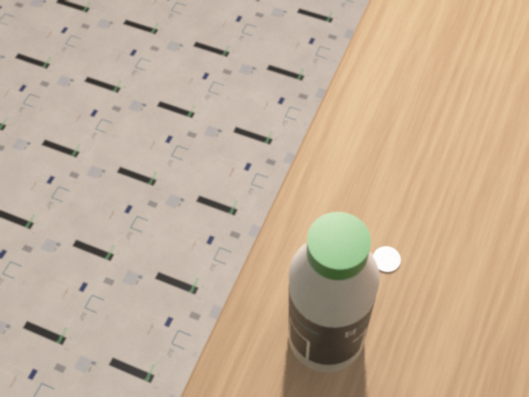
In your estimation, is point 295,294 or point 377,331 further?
point 377,331

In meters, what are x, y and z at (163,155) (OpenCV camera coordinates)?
(-0.184, -0.078, 1.366)

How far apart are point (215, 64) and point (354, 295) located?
1151mm

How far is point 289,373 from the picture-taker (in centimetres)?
45.8

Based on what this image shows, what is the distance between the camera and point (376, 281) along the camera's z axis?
1.248 ft

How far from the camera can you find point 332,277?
0.354 metres

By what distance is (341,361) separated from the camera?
44.1cm

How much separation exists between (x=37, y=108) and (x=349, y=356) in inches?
44.44

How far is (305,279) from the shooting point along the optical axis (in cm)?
37.1

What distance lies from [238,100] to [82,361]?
558mm

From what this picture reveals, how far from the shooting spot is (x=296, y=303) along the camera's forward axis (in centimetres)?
38.9

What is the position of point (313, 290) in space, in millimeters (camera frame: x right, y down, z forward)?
(24, 45, 369)

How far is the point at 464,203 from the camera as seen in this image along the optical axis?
0.513 meters

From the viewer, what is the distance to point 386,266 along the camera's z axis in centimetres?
48.9

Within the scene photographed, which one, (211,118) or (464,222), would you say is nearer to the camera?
(464,222)

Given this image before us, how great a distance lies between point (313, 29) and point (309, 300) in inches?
47.17

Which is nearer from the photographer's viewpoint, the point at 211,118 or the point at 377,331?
the point at 377,331
